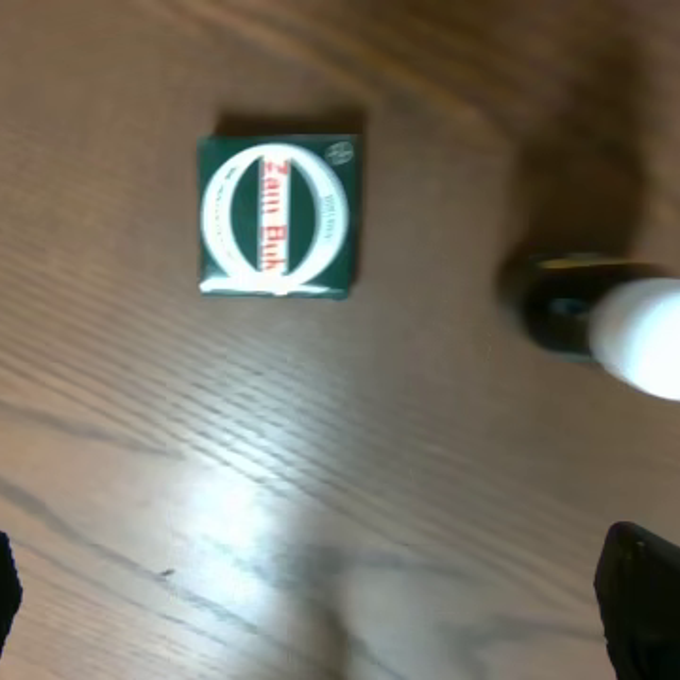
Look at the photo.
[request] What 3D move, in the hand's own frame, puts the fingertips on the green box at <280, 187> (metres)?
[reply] It needs 0.004 metres left, 0.021 metres up and 0.170 metres forward.
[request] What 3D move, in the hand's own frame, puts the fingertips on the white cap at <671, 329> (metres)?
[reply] It needs 0.096 metres right, 0.008 metres up and 0.068 metres forward.
